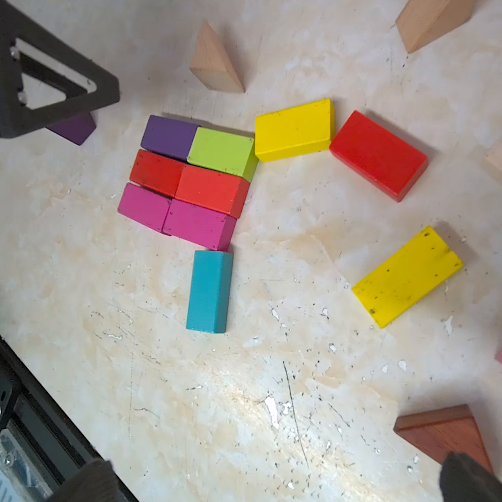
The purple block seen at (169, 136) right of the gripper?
Nope
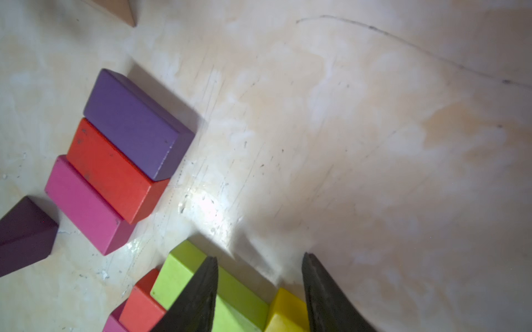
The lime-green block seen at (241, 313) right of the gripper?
Nope
